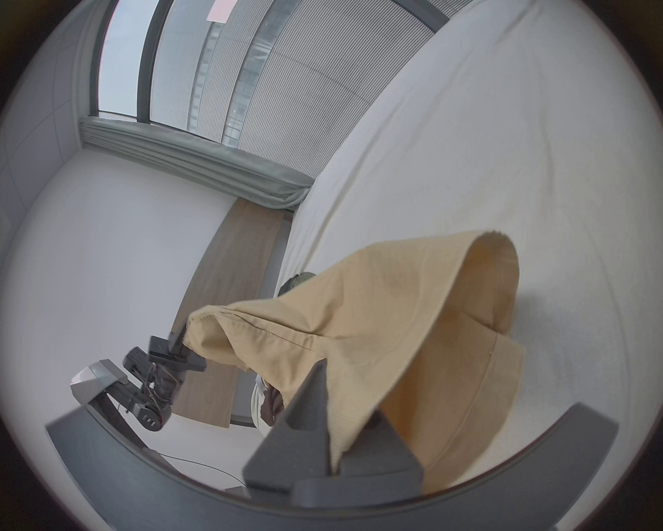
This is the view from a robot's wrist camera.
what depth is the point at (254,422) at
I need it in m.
0.612
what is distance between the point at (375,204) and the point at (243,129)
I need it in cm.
123.7
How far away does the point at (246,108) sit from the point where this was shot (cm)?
86.0
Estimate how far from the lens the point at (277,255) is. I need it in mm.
1178
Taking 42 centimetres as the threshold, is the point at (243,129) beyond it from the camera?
Yes
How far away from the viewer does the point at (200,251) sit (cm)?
96.3
